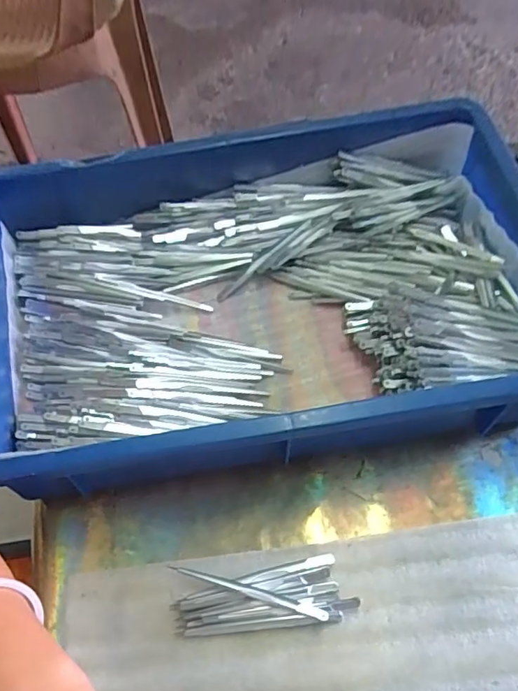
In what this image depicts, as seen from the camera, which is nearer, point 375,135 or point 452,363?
point 452,363

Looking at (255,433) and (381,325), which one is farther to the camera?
(381,325)

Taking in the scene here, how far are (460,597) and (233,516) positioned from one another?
163mm

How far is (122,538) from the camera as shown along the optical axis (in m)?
0.36

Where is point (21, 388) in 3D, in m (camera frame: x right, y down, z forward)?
(-0.193, 0.039, 0.425)

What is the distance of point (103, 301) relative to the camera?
0.47 metres

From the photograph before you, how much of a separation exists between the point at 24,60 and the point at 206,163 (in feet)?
2.32

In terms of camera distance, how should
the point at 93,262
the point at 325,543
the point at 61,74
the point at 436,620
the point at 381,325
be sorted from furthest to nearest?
1. the point at 61,74
2. the point at 93,262
3. the point at 381,325
4. the point at 325,543
5. the point at 436,620

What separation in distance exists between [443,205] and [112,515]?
0.39 meters

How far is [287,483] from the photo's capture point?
1.265 feet

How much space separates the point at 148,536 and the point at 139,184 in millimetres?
306

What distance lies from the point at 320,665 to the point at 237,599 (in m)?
0.07

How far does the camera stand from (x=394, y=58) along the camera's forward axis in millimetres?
1816

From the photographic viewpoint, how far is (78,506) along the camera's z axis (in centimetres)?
37.5

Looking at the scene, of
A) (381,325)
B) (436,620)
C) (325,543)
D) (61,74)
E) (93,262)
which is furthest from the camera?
(61,74)

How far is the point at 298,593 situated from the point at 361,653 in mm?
55

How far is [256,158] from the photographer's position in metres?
0.52

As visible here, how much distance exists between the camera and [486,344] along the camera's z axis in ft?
1.29

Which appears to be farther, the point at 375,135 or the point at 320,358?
the point at 375,135

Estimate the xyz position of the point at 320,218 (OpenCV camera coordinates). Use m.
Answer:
(0.050, -0.097, 0.515)

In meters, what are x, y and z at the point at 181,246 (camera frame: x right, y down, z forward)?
(-0.072, -0.076, 0.510)

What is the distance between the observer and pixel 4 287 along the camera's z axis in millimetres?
479

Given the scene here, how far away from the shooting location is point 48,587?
0.33 metres
